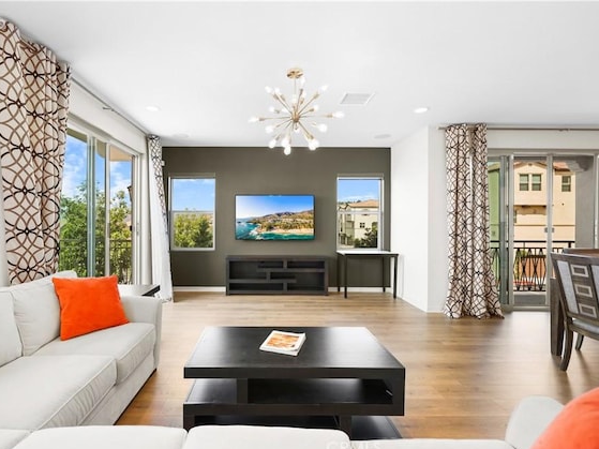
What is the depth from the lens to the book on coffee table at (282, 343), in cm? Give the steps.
Opposite edges: (265, 339), (302, 345)
Real span parallel to the image plane ≈ 22.8 cm
Span in the image = √((302 - 265)² + (345 - 339)²) = 37 px
Focal length ≈ 340 px
Distance = focal length · real span / span in the image = 340 · 22.8 / 37 = 209.5 cm
